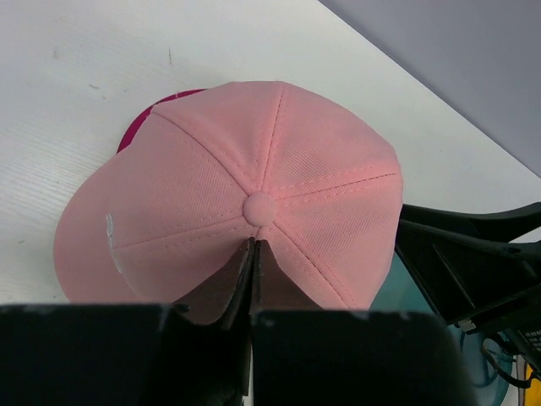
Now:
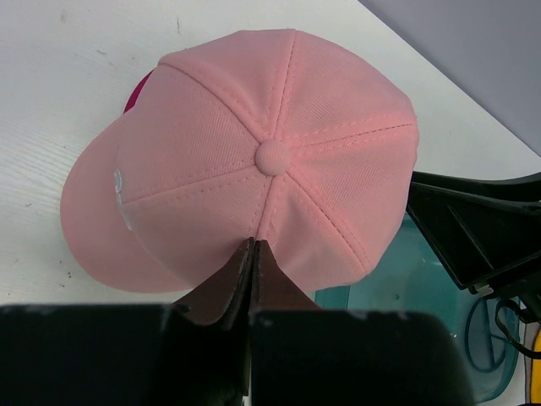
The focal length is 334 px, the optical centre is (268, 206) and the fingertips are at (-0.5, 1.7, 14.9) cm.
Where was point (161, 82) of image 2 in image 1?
[153, 132]
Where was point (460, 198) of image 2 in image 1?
[444, 237]
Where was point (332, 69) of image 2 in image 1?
[318, 122]
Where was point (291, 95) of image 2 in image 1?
[278, 148]
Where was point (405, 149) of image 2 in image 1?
[389, 198]
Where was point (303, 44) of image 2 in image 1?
[291, 97]
